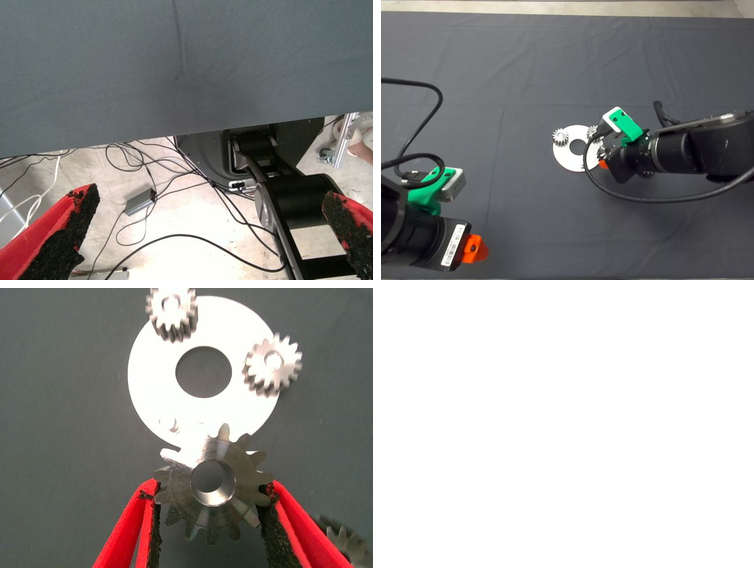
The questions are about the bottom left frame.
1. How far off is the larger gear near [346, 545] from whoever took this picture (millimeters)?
182 mm
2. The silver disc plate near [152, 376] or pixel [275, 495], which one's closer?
Pixel [275, 495]
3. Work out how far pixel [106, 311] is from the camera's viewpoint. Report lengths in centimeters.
22.3 cm
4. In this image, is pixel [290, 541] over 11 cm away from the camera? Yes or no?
No
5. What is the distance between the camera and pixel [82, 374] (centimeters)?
21.9 cm
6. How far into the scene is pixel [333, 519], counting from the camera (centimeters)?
20.1 cm
